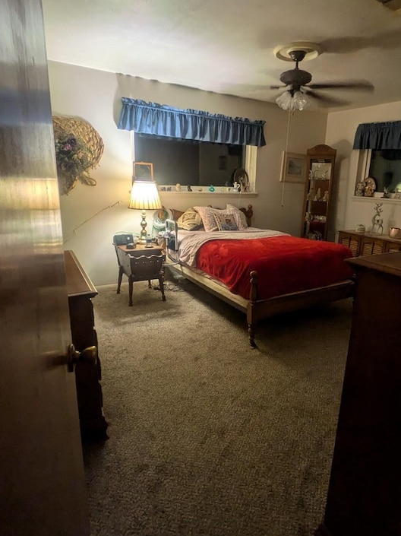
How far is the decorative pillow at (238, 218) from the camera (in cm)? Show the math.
Edges: (228, 203), (244, 229)
Real size ≈ 40.1 cm
Size in the image = √((244 − 228)² + (229 − 203)²) = 31 px
Focal length ≈ 320 px
Depth = focal length × real size ÷ size in the image = 320 × 40.1 ÷ 31 = 413.9 cm
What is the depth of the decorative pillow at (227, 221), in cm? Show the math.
Edges: (214, 220), (236, 220)
Real size ≈ 27.1 cm
Size in the image = 236 − 214 = 22 px
Depth = focal length × real size ÷ size in the image = 320 × 27.1 ÷ 22 = 394.2 cm
